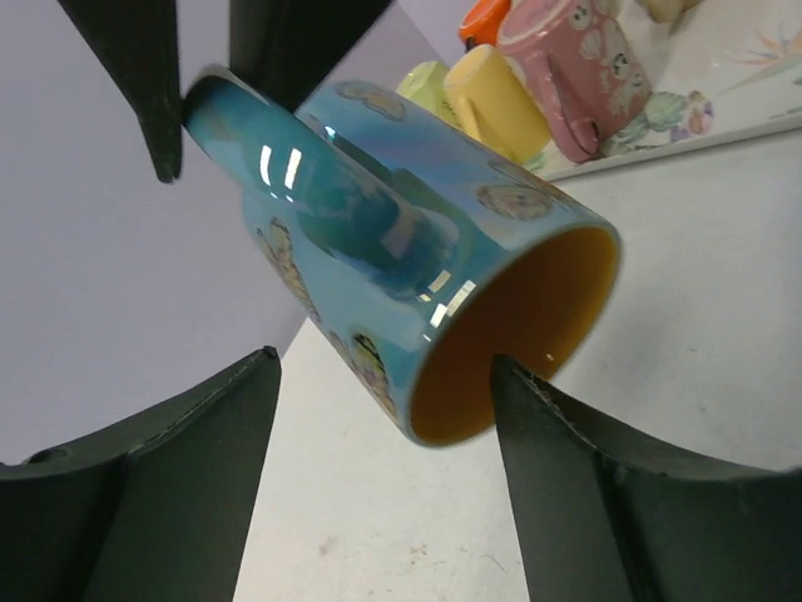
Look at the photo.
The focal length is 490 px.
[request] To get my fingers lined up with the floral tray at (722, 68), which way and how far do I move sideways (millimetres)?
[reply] right by 252
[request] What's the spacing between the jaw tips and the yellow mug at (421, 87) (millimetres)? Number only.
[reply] 440
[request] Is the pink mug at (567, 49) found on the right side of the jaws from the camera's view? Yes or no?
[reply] yes
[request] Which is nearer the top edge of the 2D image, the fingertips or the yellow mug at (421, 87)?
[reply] the yellow mug at (421, 87)
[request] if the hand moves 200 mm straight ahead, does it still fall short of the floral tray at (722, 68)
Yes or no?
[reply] yes
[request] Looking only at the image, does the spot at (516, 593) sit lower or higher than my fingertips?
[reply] lower
